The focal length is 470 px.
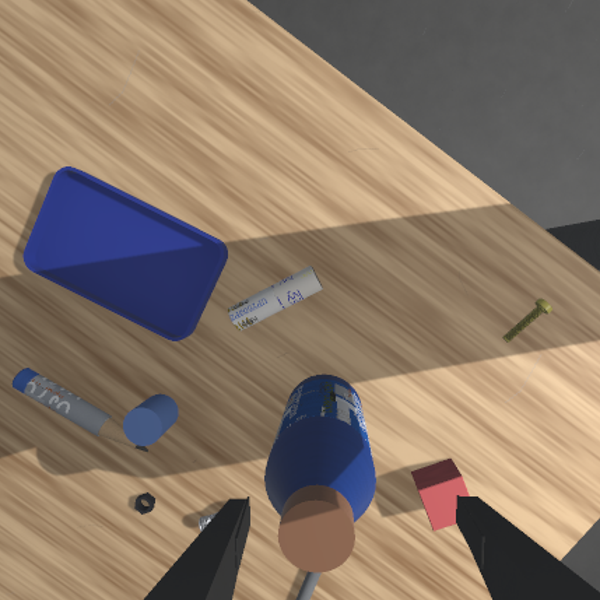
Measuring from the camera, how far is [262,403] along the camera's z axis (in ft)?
1.124

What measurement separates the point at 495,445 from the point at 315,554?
0.205 metres

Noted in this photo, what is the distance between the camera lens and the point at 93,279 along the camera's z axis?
1.122 feet

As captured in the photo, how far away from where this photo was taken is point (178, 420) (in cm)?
34.8

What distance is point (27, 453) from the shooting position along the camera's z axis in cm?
35.8

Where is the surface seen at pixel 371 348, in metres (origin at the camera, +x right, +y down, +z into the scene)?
(0.051, 0.035, 0.334)

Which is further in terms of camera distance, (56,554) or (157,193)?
(56,554)

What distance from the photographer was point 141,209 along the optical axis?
33.6 cm

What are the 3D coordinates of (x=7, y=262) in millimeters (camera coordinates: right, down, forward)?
(-212, -27, 349)

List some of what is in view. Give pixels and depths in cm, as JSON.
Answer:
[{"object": "nut", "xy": [141, 506], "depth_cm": 35.2}, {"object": "cube", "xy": [439, 491], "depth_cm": 30.7}, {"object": "bolt", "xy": [529, 319], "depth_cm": 31.7}, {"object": "cylinder", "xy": [150, 420], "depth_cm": 31.4}, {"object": "bottle", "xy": [320, 473], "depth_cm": 20.0}, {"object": "tray", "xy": [125, 255], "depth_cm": 33.9}]

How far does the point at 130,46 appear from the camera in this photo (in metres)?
0.332

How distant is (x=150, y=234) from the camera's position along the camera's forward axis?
1.105 feet

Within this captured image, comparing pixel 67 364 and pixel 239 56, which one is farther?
pixel 67 364

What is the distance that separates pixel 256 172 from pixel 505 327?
0.203 m

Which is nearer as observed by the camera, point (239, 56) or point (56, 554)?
point (239, 56)

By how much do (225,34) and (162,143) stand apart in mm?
83

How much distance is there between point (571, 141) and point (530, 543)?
1.301 metres

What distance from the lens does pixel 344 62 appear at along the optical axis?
3.940 ft
